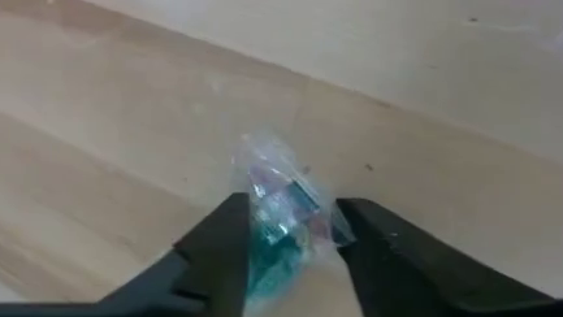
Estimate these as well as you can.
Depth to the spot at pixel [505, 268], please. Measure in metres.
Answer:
0.081
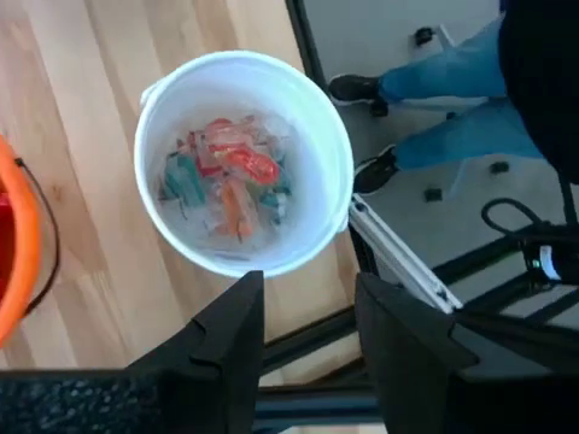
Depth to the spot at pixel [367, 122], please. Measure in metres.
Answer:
1.377
